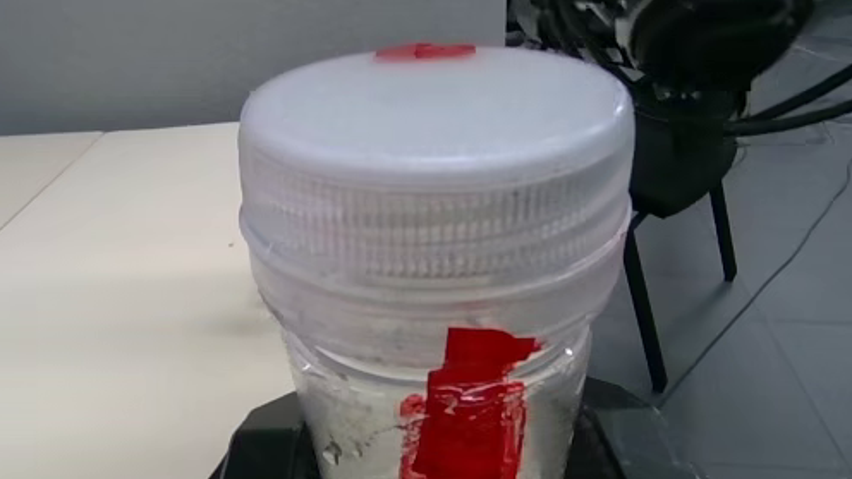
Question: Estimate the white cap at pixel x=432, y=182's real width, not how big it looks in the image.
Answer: about 3.5 cm

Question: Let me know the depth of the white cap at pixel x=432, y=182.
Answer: about 5.3 cm

